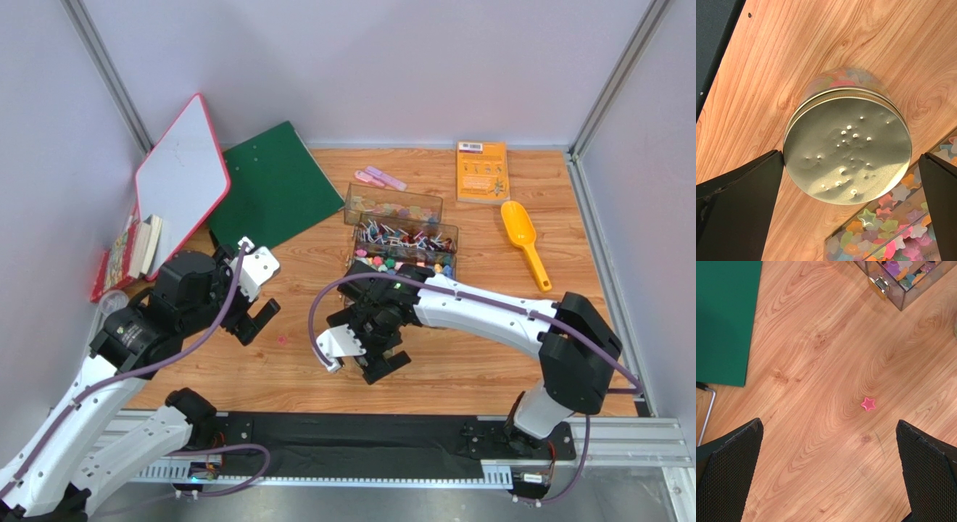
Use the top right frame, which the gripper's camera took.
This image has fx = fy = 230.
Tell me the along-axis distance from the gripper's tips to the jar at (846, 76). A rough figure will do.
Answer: 0.05 metres
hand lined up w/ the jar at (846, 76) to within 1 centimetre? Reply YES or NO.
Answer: NO
